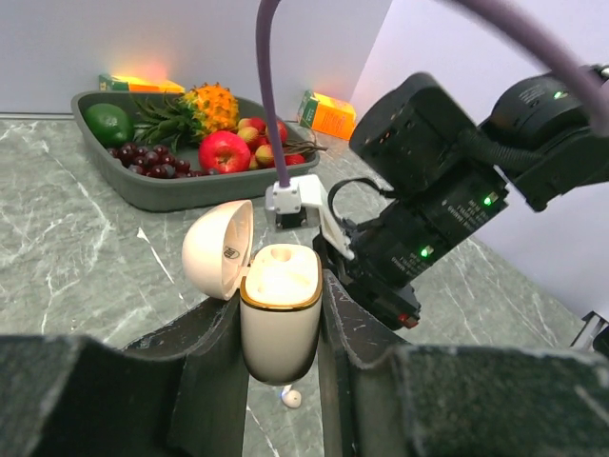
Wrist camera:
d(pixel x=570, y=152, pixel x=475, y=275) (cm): 46
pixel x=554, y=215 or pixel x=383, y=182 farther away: pixel x=383, y=182
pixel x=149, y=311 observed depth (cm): 38
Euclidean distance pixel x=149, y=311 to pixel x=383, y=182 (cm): 58
